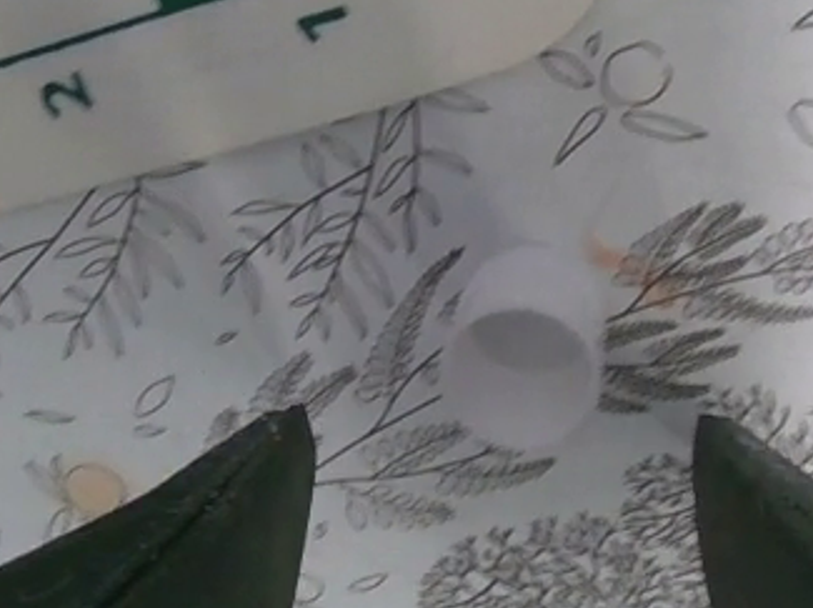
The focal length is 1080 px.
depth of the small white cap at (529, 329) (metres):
0.15
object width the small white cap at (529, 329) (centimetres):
2
